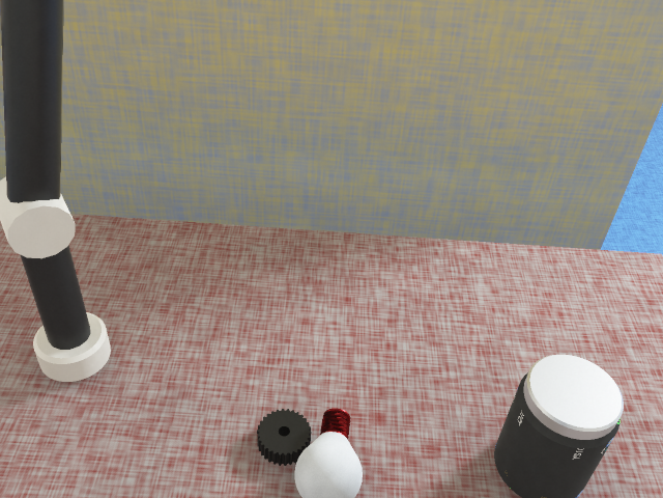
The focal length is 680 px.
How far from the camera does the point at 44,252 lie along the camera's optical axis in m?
0.562

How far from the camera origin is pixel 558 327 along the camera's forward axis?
76.1 centimetres

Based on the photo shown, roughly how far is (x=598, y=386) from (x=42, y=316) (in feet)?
1.618

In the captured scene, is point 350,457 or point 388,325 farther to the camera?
point 388,325

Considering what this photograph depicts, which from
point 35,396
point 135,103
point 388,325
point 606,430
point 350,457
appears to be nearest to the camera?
point 606,430

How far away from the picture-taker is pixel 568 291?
80.7 centimetres

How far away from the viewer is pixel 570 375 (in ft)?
1.838

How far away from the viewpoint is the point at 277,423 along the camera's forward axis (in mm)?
623

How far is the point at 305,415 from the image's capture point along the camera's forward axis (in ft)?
2.142

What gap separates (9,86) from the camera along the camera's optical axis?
19.15 inches

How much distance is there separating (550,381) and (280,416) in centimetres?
24.4

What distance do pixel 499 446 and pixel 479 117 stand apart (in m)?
0.495

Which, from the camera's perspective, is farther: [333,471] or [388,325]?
[388,325]

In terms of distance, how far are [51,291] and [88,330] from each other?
76 millimetres

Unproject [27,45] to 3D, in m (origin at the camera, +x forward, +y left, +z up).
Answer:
(0.466, 0.210, 0.140)

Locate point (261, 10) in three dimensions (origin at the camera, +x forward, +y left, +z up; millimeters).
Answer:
(854, 88, 300)

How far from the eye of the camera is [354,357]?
2.332 ft
